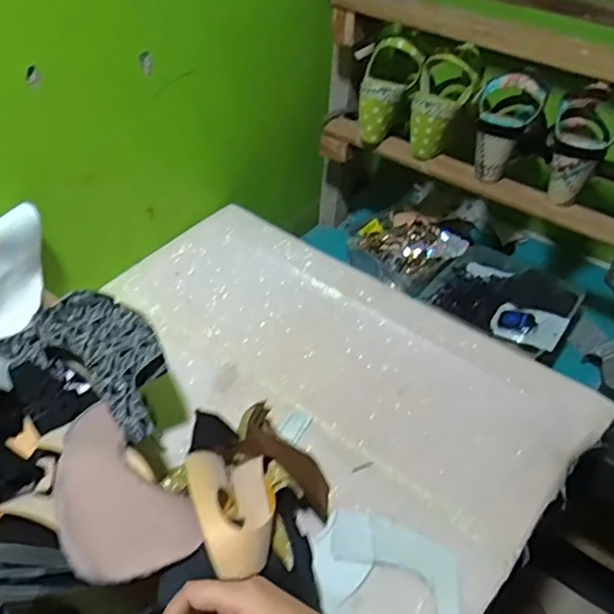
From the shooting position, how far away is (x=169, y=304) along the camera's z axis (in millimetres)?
799

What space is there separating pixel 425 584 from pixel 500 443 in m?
0.19

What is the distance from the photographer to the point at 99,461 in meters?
0.49

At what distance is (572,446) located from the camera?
0.69 metres

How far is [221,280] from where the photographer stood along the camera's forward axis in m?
0.85

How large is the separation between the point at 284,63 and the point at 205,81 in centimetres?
15.9

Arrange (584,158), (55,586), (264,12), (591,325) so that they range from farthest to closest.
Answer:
(591,325)
(264,12)
(584,158)
(55,586)

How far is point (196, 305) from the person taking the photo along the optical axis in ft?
2.65

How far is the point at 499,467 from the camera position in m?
0.67

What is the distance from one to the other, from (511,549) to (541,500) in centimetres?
7.3

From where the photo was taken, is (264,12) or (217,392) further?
(264,12)

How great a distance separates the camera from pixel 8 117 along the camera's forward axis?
59.1cm

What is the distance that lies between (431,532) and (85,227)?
0.53 meters

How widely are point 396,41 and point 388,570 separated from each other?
2.189ft

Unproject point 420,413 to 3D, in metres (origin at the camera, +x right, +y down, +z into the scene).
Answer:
(0.129, 0.122, 0.692)

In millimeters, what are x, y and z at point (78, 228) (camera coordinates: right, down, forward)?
(-282, -97, 725)

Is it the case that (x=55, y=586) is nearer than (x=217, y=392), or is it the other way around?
(x=55, y=586)

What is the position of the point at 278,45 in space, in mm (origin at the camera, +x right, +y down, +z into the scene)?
(-43, -387, 901)

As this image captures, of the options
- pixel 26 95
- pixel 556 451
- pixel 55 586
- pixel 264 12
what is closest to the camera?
pixel 55 586

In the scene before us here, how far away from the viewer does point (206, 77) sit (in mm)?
818

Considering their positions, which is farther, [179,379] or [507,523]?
[179,379]

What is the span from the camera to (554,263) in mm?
1165

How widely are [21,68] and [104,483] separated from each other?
16.24 inches
